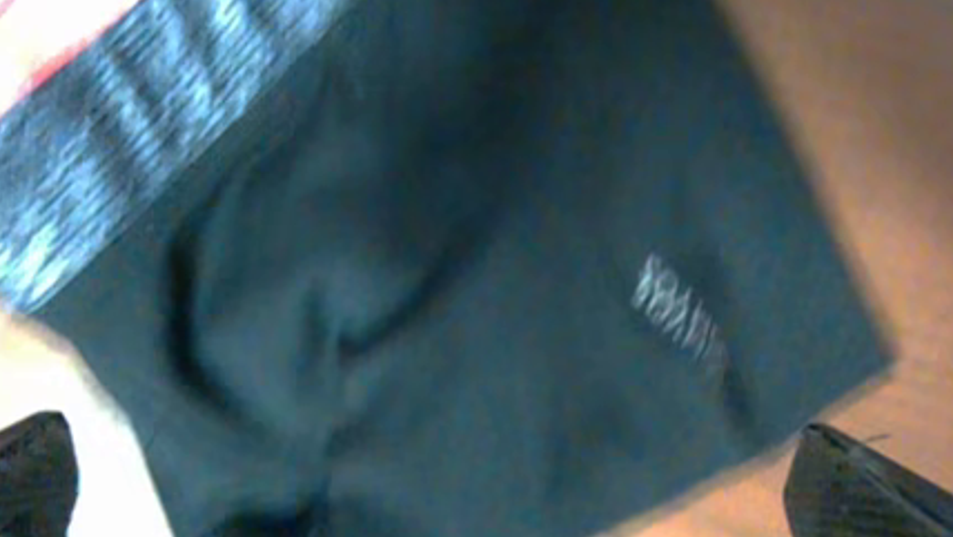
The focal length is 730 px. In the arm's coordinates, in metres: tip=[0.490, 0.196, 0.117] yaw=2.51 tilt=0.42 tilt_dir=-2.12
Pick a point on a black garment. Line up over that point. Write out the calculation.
Black garment: pixel (401, 348)
Spot straight below the gripper: (447, 326)
Offset right in the picture ≈ -0.014 m
Offset up in the picture ≈ -0.006 m
Picture right, in the arm's axes = (cos(yaw), sin(yaw)) = (cos(2.51), sin(2.51)) = (-0.807, 0.590)
Picture up, in the arm's axes = (-sin(yaw), cos(yaw)) = (-0.590, -0.807)
Move = offset right * picture right + offset up * picture up = -0.014 * (-0.807, 0.590) + (-0.006) * (-0.590, -0.807) = (0.015, -0.003) m
Goal = tip + move = (0.490, 0.196) + (0.015, -0.003) = (0.505, 0.193) m
Distance to move = sqrt(0.015^2 + (-0.003)^2) = 0.015 m
Already lined up (within 0.02 m)? 0.015 < 0.02, so yes
